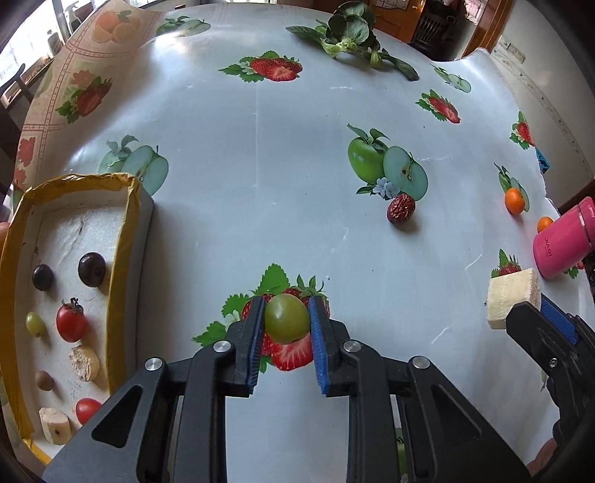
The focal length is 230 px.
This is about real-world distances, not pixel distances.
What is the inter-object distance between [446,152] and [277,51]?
24.9 cm

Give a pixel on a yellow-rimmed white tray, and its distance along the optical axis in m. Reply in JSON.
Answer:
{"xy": [123, 238], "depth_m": 0.124}

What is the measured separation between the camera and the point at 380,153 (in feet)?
0.65

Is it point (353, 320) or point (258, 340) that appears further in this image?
point (353, 320)

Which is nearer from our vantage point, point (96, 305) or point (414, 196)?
point (96, 305)

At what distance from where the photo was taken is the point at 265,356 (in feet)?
0.47

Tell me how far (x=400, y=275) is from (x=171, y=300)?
0.18m

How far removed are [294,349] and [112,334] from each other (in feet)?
0.40

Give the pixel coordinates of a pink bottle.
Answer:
(561,242)

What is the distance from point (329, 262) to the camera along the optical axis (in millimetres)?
168

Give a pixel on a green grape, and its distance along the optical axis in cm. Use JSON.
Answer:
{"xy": [286, 318], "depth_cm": 10.9}

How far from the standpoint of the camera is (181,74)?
19.3 centimetres

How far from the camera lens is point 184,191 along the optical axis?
0.577 feet

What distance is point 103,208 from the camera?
16.6 centimetres

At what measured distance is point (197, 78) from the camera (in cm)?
19.3

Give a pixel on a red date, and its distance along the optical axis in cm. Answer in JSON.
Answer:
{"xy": [401, 208], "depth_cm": 17.1}

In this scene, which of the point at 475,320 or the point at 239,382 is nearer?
the point at 239,382

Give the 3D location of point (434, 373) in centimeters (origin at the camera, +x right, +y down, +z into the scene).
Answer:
(5.0, 4.3, 5.6)

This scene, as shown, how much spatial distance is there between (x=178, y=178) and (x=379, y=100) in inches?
9.55

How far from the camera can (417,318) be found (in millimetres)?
153

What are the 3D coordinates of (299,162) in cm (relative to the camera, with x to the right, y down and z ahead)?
(1.1, -7.0, 18.8)
